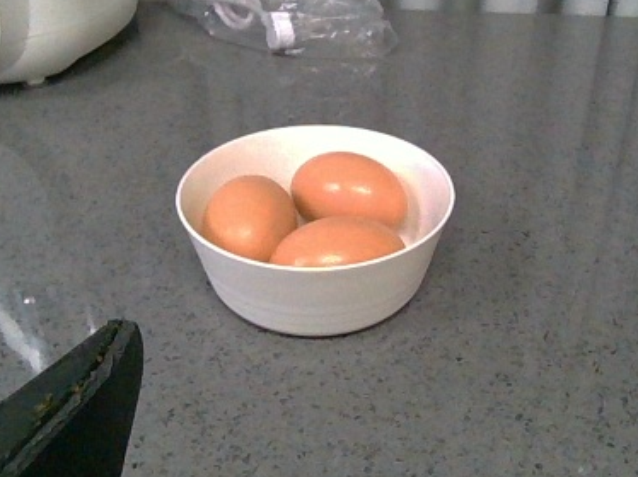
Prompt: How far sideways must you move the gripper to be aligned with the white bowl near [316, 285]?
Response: 2.1 cm left to line up with the white bowl near [316, 285].

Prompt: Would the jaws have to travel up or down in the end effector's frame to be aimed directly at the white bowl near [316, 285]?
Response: In the tool frame, pointing straight at the white bowl near [316, 285] requires the gripper to move down.

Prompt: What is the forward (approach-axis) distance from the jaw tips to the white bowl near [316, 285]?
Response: About 12.5 cm, forward only.

